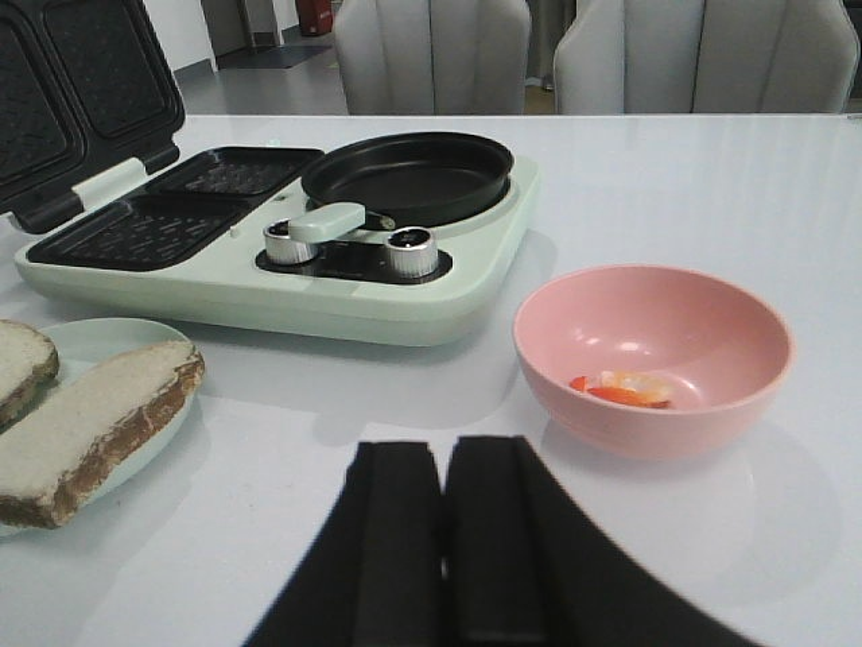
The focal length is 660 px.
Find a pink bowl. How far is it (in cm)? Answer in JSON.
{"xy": [655, 356], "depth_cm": 38.5}
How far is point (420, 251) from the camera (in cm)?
39.5
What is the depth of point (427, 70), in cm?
173.8
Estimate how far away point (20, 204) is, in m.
0.504
